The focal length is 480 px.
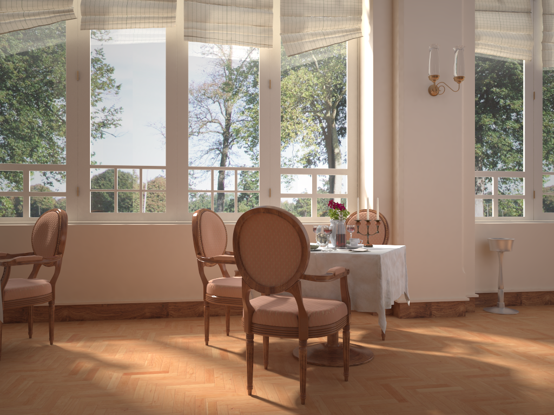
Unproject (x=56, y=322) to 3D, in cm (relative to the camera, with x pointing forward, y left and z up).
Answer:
(393, 181, -90)

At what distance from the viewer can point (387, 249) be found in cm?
285

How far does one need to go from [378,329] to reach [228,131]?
215 centimetres

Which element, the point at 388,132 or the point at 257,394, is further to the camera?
the point at 388,132

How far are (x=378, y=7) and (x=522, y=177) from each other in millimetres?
2224

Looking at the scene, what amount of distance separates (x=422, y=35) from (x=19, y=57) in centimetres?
343

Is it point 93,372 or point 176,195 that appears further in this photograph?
point 176,195

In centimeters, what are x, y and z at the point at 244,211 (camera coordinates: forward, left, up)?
(437, 29, 2)

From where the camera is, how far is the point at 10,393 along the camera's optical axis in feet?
7.81

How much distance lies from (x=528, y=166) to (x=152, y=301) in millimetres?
3851

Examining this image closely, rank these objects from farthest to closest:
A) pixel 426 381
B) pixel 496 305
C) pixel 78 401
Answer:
pixel 496 305 > pixel 426 381 > pixel 78 401

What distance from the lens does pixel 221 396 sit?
2338mm

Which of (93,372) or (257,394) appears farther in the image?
(93,372)

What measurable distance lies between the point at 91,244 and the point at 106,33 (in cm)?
183

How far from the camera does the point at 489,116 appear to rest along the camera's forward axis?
15.6 feet

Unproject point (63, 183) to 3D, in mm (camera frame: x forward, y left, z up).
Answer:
(4111, 1833, 252)

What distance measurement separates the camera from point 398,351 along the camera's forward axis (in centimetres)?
311

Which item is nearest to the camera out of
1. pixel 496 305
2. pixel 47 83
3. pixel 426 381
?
pixel 426 381

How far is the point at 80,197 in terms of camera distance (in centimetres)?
413

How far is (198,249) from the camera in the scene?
10.6 ft

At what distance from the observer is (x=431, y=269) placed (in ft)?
13.5

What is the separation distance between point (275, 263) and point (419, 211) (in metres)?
2.24

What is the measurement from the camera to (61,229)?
3.28 metres
